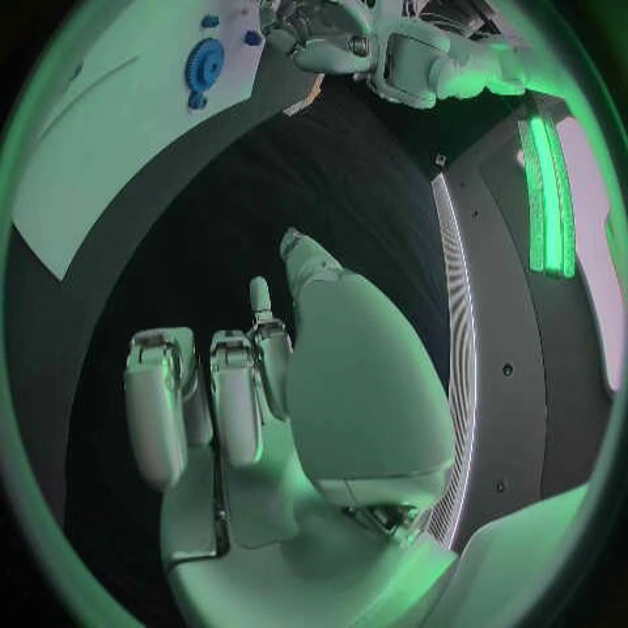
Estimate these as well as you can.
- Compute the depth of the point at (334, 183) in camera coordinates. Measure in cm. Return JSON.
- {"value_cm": 94.6}
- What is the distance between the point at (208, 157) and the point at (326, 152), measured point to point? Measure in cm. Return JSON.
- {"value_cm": 102.5}
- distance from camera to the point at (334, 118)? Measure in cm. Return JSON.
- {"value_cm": 120.7}
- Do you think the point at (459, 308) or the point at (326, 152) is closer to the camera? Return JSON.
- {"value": "point at (326, 152)"}
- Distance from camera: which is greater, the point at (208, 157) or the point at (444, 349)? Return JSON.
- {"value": "point at (444, 349)"}
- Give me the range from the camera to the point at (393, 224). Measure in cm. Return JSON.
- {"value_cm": 111.4}
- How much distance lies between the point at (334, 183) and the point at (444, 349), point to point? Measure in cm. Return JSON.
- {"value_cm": 120.4}
